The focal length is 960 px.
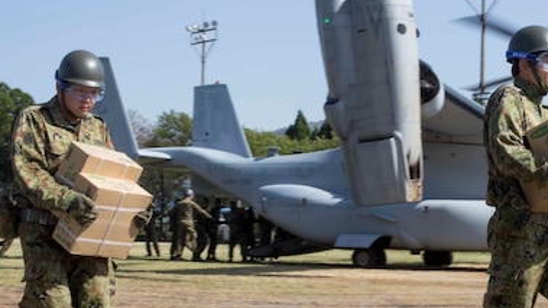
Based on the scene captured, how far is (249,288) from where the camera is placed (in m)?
13.7

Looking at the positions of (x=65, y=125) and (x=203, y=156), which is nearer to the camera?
(x=65, y=125)

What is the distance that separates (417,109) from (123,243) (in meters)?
12.7

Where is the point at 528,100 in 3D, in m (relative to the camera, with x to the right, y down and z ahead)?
(1.27, -0.27, 4.72)

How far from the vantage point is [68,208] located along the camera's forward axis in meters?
4.91

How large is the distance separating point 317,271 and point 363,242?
73.9 inches

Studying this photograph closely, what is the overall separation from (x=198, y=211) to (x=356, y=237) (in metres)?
4.65

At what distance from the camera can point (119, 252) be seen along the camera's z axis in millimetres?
5050

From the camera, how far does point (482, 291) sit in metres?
13.6

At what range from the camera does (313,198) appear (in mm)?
21340

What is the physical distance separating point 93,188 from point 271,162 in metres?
18.3

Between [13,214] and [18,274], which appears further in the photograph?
[18,274]

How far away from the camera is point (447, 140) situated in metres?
20.6

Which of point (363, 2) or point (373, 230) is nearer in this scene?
point (363, 2)

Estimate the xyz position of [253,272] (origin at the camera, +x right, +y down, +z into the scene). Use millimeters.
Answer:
(-375, 2225, 18075)

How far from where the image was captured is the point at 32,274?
5090mm

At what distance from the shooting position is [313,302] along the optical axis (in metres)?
11.4

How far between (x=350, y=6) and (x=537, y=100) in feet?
40.5

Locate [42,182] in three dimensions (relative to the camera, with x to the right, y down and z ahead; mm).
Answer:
(-1186, 150, 5046)

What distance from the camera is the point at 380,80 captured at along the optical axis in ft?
55.3

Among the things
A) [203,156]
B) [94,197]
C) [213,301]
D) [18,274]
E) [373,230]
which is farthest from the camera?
[203,156]

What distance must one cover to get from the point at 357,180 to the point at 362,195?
308 millimetres

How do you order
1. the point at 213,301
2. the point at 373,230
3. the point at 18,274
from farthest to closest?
1. the point at 373,230
2. the point at 18,274
3. the point at 213,301
